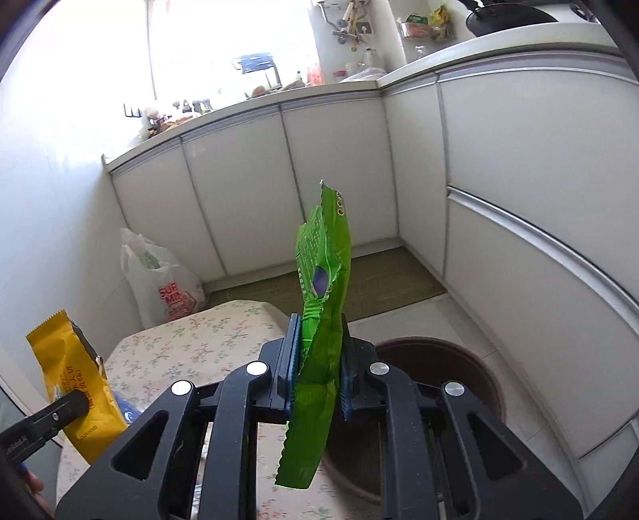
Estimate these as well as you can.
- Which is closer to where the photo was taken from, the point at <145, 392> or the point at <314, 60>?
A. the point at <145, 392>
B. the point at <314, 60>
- A. the point at <145, 392>
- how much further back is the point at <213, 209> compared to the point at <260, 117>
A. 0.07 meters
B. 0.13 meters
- B. 0.13 meters
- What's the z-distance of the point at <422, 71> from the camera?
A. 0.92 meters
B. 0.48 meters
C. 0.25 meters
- B. 0.48 meters
